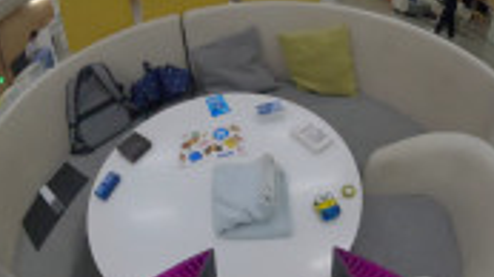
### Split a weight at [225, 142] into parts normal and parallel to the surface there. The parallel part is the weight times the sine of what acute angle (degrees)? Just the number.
1

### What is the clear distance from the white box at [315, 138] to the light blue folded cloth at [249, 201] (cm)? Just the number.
12

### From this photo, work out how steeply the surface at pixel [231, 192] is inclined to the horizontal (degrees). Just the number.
1

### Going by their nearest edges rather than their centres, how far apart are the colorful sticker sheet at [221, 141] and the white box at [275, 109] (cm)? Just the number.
6

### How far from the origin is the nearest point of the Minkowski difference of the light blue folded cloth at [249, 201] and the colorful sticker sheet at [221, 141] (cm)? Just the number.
5

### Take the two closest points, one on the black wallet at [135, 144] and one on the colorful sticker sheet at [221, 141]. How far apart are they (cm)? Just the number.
11

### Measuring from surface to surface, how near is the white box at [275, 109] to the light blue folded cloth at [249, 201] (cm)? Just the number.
19

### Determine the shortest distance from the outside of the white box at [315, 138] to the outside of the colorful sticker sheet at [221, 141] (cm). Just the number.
15

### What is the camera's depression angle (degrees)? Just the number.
42

